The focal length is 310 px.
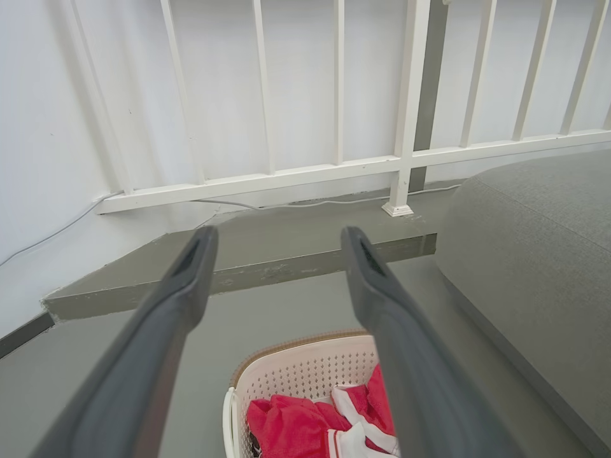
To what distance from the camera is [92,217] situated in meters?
0.731

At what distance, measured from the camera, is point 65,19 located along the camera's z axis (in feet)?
1.808

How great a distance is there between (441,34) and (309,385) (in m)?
1.031

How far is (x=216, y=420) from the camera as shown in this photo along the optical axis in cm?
52.4

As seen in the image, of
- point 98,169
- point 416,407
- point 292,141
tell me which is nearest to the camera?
point 416,407

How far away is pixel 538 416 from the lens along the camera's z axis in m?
0.519

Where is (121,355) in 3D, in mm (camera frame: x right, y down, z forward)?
(-38, 26, 60)

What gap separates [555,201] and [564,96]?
0.773 meters

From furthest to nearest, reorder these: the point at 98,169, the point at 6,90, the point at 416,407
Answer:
the point at 98,169 → the point at 6,90 → the point at 416,407

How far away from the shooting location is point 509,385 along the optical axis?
570 mm

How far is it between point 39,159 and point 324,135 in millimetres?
817

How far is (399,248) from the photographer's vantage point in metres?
0.882

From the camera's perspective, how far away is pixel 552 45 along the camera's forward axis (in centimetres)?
92.8

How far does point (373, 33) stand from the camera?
37.43 inches

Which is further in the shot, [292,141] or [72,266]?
[292,141]

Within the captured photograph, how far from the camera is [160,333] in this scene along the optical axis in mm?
67

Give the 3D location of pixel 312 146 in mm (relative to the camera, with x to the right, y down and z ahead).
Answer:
(24, -287, 1078)

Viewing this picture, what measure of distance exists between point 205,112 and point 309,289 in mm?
622

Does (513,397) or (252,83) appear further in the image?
(252,83)

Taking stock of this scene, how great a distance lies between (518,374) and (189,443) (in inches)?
22.78

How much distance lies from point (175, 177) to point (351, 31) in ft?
2.287

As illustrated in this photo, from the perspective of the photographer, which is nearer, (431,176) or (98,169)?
(98,169)

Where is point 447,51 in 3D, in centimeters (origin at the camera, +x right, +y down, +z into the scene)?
(43.9, -55.2, 98.2)
